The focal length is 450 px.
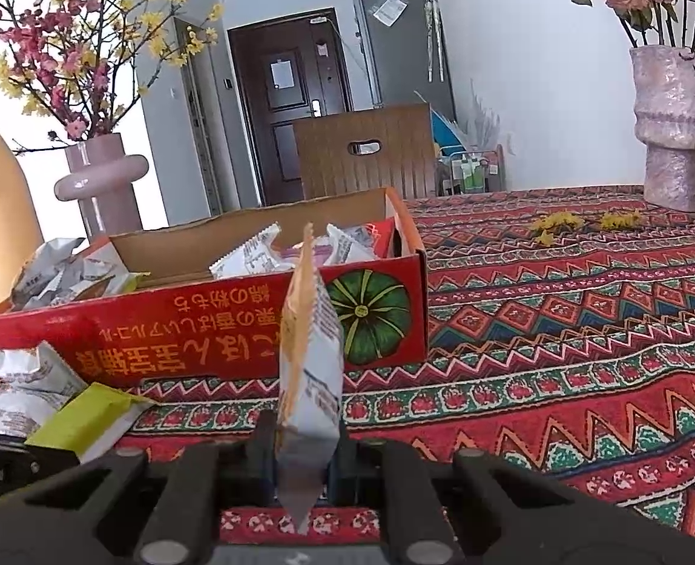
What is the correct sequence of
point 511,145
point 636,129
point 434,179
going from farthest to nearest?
point 511,145, point 434,179, point 636,129

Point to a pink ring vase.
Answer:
(105, 180)

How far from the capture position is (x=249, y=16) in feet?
12.87

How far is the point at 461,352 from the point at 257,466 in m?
0.20

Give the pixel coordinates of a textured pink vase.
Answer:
(669,121)

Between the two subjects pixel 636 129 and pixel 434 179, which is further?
pixel 434 179

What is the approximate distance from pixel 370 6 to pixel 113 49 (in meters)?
2.66

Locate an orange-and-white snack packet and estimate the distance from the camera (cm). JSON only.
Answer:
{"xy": [310, 357], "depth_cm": 9.2}

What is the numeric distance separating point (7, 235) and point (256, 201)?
4.23 metres

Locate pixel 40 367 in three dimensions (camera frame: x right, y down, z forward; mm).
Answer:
(-188, 50, 227)

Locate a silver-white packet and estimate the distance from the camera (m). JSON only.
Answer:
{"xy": [20, 393], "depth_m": 0.224}

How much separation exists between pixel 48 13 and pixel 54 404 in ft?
1.56

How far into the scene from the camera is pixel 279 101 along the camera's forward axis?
4.44 meters

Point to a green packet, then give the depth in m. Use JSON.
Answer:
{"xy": [87, 416], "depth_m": 0.205}

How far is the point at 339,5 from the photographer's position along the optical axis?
389.8cm

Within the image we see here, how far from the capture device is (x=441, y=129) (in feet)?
7.65

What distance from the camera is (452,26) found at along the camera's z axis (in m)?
2.36

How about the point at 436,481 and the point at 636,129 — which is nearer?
the point at 436,481

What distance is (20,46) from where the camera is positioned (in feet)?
1.24

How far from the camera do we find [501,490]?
7.0 cm

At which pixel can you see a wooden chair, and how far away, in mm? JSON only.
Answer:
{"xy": [365, 149], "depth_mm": 1212}

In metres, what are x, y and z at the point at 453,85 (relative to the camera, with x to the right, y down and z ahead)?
(0.725, -1.315, 2.752)

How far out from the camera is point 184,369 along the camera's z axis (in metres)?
0.27
